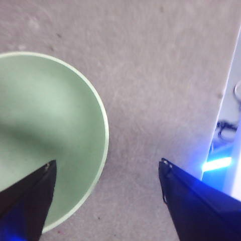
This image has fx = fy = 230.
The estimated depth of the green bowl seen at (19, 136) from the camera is 0.26 m.
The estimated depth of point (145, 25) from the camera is 0.34 m.
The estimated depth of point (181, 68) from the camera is 0.33 m.
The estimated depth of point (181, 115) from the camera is 0.32 m.
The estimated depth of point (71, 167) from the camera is 0.25 m.
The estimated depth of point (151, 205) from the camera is 0.08 m.
